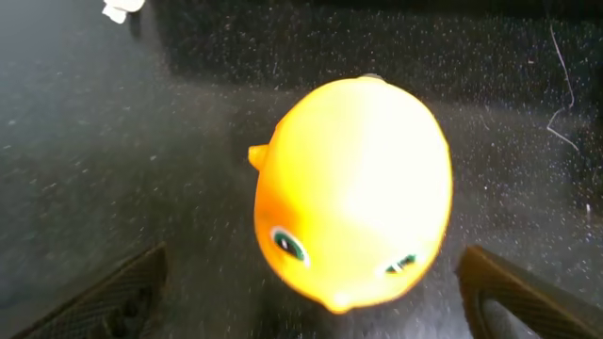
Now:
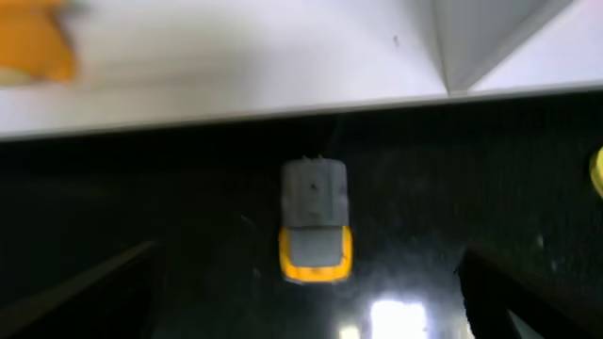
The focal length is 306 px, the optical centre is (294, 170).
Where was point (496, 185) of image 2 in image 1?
out of view
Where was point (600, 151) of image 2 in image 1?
out of view
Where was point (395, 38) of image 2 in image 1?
out of view
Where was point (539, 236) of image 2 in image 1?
out of view
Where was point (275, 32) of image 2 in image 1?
out of view
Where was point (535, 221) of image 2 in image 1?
out of view
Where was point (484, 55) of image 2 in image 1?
out of view
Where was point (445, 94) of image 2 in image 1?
out of view
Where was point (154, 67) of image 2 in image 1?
out of view
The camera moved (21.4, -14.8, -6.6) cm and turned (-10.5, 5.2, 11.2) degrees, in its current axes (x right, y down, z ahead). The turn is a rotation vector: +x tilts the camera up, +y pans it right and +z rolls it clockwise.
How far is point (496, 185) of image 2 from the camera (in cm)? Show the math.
Match in image 1: out of view, so can't triangulate
Estimated depth: about 28.4 cm
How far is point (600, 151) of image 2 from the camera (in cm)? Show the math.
Match in image 1: out of view, so can't triangulate
Estimated depth: about 28.4 cm
